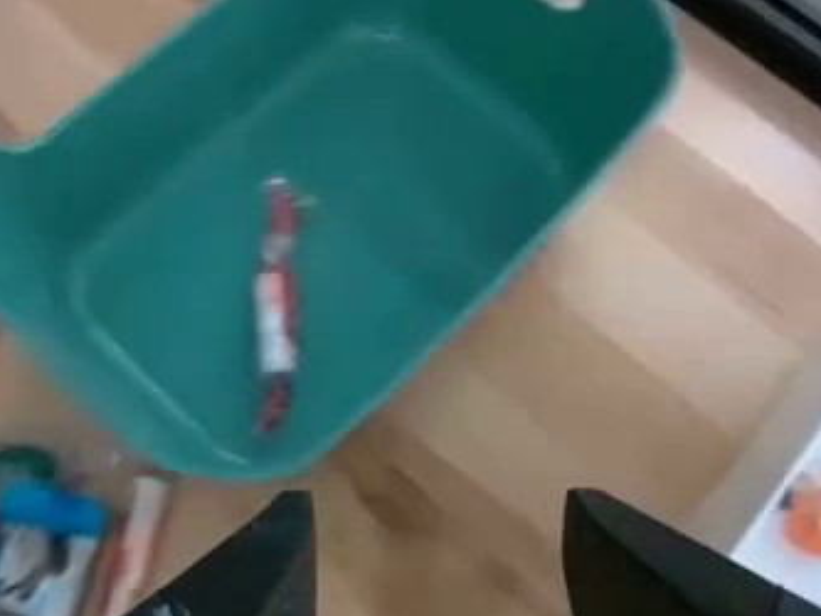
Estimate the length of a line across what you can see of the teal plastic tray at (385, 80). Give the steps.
True size ≈ 13.6 cm
Edges: (201, 18), (472, 312)
Apparent size = √((472 − 201)² + (312 − 18)²) = 400 px
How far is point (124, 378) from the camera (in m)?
0.276
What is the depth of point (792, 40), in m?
0.314
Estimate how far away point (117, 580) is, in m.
0.252
